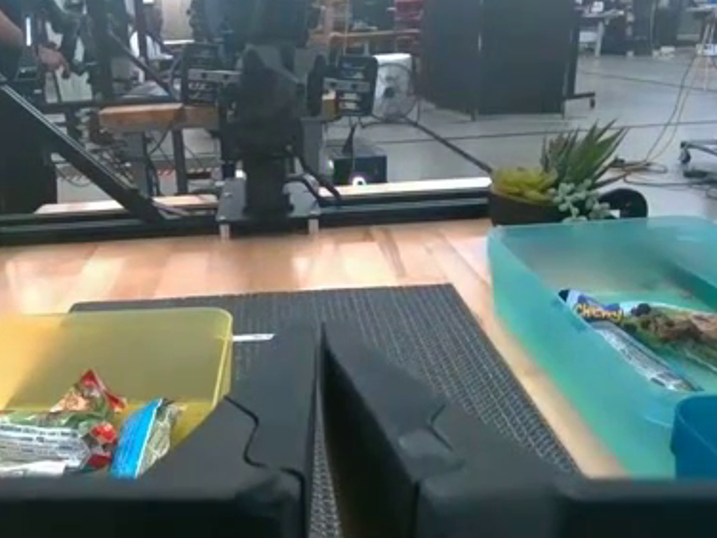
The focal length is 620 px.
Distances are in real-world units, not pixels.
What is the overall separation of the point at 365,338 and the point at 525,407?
13.4 centimetres

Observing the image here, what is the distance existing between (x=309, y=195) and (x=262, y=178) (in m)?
0.068

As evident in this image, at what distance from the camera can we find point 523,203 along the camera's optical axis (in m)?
0.652

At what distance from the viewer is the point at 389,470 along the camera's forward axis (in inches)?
2.89

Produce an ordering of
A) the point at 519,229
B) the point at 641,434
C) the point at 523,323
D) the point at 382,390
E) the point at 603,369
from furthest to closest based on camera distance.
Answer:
the point at 519,229
the point at 523,323
the point at 603,369
the point at 641,434
the point at 382,390

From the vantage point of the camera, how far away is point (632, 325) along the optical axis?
47.8 cm

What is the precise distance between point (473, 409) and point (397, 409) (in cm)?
35.4

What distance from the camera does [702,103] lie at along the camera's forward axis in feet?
16.023

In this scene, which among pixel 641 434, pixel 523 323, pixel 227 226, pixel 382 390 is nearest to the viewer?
pixel 382 390

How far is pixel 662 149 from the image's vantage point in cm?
442.5

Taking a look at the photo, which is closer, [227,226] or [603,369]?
[603,369]

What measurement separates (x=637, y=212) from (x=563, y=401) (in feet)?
1.272

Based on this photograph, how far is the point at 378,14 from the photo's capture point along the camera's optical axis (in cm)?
484.6

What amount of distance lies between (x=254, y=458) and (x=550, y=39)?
5.415 m

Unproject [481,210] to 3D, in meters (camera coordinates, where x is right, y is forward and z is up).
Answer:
(0.145, 0.776, 0.071)

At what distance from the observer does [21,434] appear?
321 mm

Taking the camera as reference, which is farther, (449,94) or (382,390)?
(449,94)

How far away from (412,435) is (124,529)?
40mm

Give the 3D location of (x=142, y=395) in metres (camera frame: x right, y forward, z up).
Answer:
(-0.150, 0.412, -0.088)

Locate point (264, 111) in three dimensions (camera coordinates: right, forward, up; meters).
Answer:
(-0.088, 0.557, 0.145)

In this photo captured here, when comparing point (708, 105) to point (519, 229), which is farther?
point (708, 105)

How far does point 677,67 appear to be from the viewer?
4998mm

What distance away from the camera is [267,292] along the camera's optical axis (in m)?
0.580
